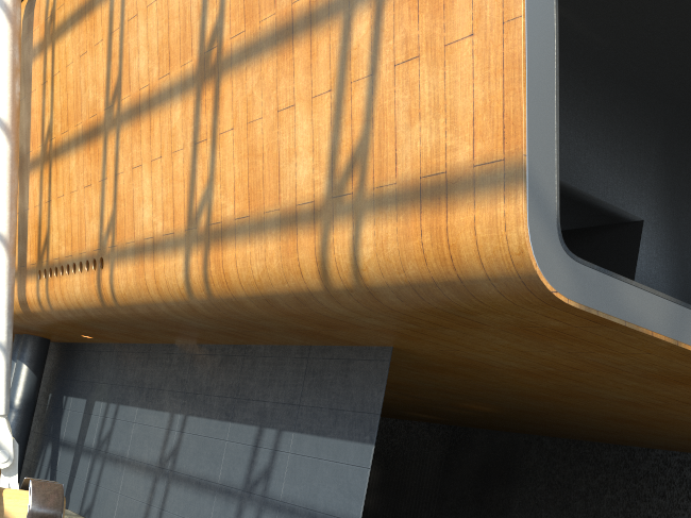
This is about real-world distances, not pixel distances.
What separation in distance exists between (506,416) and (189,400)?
5.77 m

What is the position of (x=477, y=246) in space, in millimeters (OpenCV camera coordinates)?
(887, -82, 6316)

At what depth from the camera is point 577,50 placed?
14669 mm

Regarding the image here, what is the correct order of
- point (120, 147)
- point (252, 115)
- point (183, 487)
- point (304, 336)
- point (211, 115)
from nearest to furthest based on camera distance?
point (252, 115), point (211, 115), point (304, 336), point (120, 147), point (183, 487)

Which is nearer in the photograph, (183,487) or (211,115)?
(211,115)

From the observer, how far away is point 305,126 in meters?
8.14

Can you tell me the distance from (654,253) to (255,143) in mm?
9250

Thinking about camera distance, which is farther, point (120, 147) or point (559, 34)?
point (559, 34)

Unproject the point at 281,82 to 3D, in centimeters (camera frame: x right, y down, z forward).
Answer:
(-56, -153, 849)

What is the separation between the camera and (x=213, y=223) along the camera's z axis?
9566 mm

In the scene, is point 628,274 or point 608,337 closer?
point 608,337

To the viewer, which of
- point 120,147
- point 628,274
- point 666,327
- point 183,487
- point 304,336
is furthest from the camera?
point 628,274

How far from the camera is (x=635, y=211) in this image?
15.6 meters

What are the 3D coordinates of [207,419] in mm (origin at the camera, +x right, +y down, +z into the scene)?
(-1905, 2216, 12836)

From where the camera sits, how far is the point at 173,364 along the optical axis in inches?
561

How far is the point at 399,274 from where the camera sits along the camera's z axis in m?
7.11

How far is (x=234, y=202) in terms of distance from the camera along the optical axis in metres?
9.20

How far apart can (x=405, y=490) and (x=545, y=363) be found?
1735cm

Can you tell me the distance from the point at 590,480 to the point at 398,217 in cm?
1511

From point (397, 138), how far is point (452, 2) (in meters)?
1.03

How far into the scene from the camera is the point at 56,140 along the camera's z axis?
540 inches

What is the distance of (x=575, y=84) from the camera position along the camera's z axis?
49.0 feet

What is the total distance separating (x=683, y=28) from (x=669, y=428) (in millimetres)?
5580
